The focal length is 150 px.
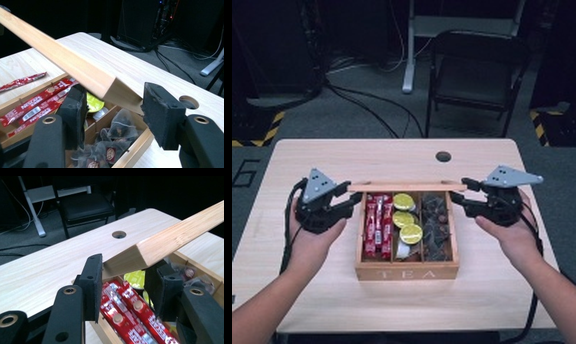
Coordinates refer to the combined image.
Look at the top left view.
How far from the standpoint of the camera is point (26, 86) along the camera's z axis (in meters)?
0.414

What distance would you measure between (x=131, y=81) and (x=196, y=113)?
0.612 feet

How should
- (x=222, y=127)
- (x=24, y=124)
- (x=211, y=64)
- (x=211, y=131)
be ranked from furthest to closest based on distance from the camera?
(x=211, y=64) → (x=222, y=127) → (x=24, y=124) → (x=211, y=131)

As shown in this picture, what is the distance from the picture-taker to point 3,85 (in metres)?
0.410

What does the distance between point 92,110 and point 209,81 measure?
5.369 feet

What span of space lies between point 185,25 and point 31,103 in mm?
2067

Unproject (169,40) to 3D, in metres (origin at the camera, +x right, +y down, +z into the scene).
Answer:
(0.802, -0.609, 2.202)

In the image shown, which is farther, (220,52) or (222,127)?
(220,52)

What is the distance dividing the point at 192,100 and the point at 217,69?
64.29 inches

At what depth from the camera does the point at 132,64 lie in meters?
0.539

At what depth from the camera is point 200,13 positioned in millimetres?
1636

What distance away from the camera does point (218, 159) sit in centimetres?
4.8

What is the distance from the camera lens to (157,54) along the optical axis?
75.08 inches

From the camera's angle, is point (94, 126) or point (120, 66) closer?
point (94, 126)

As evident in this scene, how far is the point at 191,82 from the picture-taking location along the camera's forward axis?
1544mm

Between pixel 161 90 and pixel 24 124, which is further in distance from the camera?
pixel 24 124

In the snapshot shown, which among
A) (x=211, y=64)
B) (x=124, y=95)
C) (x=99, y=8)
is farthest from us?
(x=211, y=64)

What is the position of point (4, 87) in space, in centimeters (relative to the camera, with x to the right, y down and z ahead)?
(-28.9, 0.9, 38.9)

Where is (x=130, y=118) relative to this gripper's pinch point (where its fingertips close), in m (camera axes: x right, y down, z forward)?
(0.031, 0.054, 0.156)

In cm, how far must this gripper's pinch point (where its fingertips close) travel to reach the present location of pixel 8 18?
13.1

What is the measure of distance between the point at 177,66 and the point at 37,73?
1.603m

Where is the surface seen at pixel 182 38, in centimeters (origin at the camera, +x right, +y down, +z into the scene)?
(89.3, -57.7, 199.6)

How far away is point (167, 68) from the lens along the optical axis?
1.697 meters

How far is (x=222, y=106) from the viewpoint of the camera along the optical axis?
41.7 cm

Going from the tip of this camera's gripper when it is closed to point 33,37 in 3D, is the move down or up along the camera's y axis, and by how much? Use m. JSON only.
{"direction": "up", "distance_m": 0.039}

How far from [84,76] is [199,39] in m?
1.956

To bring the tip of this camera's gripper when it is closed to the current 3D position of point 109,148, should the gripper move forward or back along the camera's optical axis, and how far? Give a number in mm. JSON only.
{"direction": "forward", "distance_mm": 120}
